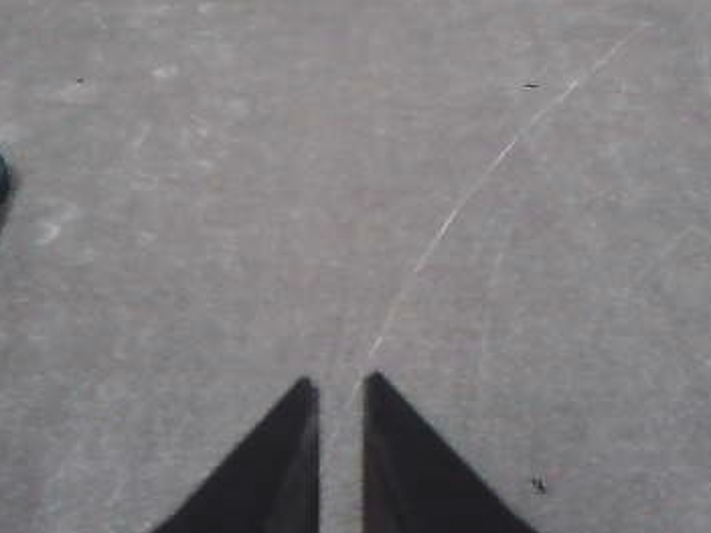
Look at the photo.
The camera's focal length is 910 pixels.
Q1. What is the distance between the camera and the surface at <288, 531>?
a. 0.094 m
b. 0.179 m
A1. a

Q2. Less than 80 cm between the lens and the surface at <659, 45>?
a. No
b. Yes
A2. b

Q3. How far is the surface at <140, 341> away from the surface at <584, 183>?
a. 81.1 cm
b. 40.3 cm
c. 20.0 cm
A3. c

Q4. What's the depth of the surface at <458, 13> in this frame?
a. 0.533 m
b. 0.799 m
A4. a

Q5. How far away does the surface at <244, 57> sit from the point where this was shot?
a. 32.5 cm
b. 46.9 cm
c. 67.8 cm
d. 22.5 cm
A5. b

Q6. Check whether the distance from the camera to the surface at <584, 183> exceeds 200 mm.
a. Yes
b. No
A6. a

